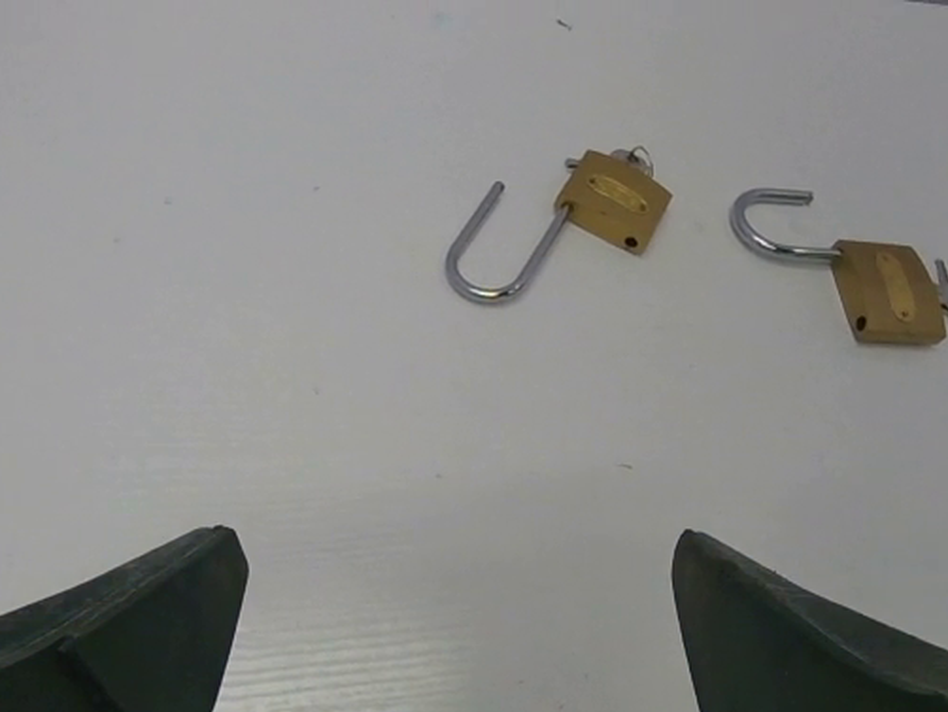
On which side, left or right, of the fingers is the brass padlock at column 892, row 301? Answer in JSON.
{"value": "right"}
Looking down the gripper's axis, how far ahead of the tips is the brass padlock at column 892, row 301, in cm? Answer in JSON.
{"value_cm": 24.9}
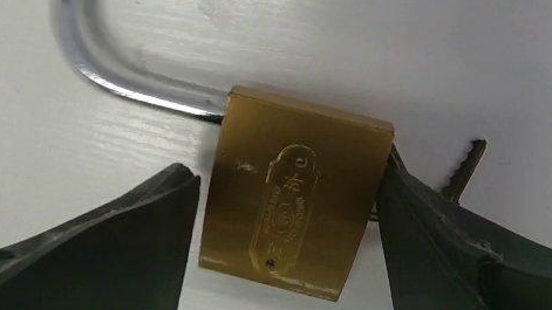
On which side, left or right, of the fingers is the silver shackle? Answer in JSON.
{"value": "left"}
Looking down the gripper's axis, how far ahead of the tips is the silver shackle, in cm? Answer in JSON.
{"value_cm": 2.3}
